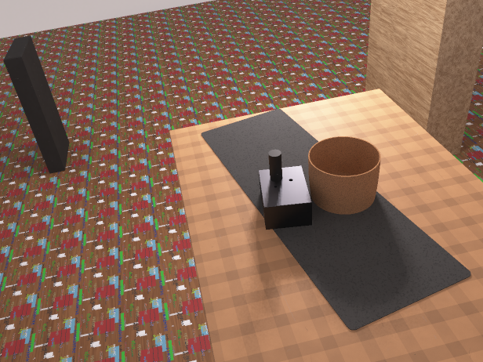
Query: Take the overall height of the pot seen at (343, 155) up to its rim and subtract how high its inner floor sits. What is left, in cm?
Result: roughly 8.3 centimetres
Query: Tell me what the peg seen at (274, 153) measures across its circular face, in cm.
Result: roughly 2.3 centimetres
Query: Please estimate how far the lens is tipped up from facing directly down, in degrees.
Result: roughly 52°
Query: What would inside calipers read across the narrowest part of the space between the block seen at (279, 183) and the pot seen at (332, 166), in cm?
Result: roughly 0.9 centimetres
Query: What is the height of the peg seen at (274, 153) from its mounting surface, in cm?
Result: roughly 5.7 centimetres
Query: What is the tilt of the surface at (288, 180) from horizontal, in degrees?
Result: roughly 2°
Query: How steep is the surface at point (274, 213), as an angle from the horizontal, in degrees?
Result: roughly 90°
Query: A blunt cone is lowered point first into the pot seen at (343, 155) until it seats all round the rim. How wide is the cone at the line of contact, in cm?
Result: roughly 12.2 centimetres
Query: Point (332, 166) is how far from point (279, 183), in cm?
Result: roughly 14.1 centimetres
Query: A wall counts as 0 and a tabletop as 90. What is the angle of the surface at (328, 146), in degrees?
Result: roughly 0°
